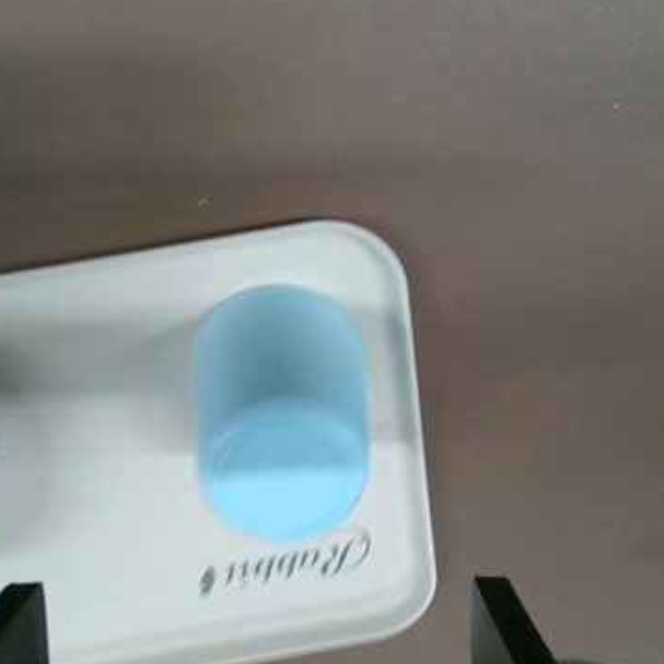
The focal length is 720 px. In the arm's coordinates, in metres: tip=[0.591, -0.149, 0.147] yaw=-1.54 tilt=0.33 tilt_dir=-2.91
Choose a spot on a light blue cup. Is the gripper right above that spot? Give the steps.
Light blue cup: at (279, 368)
Where the gripper would land: (260, 445)
Error right in the picture ≈ 0.007 m
Error up in the picture ≈ 0.013 m
Picture right, in the arm's axes = (cos(yaw), sin(yaw)) = (cos(-1.54), sin(-1.54)) = (0.031, -1.000)
Picture up, in the arm's axes = (-sin(yaw), cos(yaw)) = (1.000, 0.031)
Move = error right · picture right + error up · picture up = 0.007 · (0.031, -1.000) + 0.013 · (1.000, 0.031) = (0.013, -0.007) m
Target = tip + move = (0.591, -0.149) + (0.013, -0.007) = (0.604, -0.156) m
Distance to move = √(0.013² + (-0.007)²) = 0.015 m
Lined up (within 0.02 m)? 0.015 < 0.02, so yes
